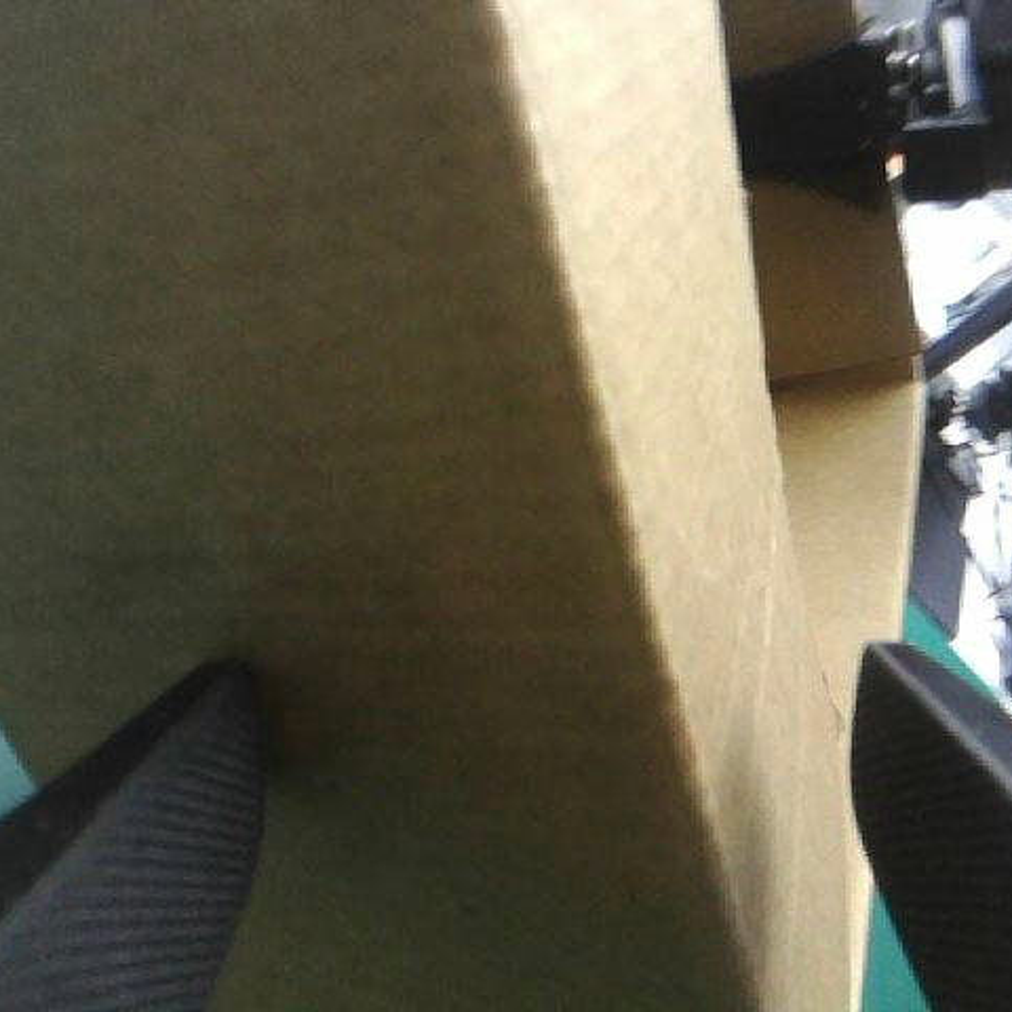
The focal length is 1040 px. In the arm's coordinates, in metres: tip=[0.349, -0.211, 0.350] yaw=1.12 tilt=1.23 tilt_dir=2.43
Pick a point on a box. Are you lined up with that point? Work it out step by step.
Box: at (407, 422)
Where the gripper would land if it went straight down: (559, 727)
Error right in the image ≈ -0.035 m
Error up in the image ≈ 0.009 m
Image right, in the arm's axes = (cos(yaw), sin(yaw)) = (cos(1.12), sin(1.12)) = (0.436, 0.900)
Image up, in the arm's axes = (-sin(yaw), cos(yaw)) = (-0.900, 0.436)
Move = error right × image right + error up × image up = -0.035 × (0.436, 0.900) + 0.009 × (-0.900, 0.436) = (-0.023, -0.028) m
Goal = tip + move = (0.349, -0.211) + (-0.023, -0.028) = (0.326, -0.239) m
Distance to move = √((-0.023)² + (-0.028)²) = 0.036 m
Lined up (within 0.02 m)? 0.036 ≥ 0.02, so no
